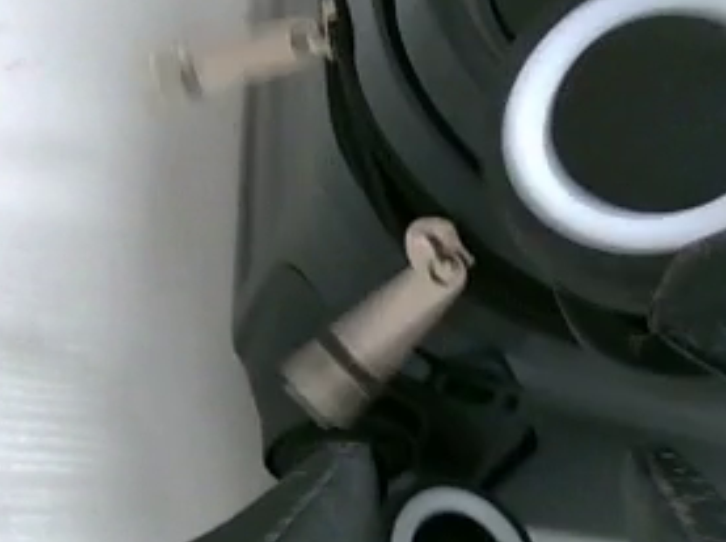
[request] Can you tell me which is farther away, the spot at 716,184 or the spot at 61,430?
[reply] The spot at 61,430.
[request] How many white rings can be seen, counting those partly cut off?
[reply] Two
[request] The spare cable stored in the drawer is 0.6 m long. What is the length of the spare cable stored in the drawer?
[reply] The spare cable is 0.6 m long.
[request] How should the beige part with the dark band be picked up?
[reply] Grip it gently across its cylindrical body, keeping clear of the hooked end.
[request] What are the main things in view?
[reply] Two beige cylindrical parts, white rings, dark machinery, a pale surface
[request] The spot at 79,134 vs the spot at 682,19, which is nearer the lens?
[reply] The spot at 682,19.
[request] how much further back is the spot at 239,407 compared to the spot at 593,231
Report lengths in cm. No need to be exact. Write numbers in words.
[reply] Seventeen centimetres.
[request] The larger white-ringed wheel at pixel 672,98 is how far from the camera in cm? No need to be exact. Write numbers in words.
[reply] Fifteen centimetres.
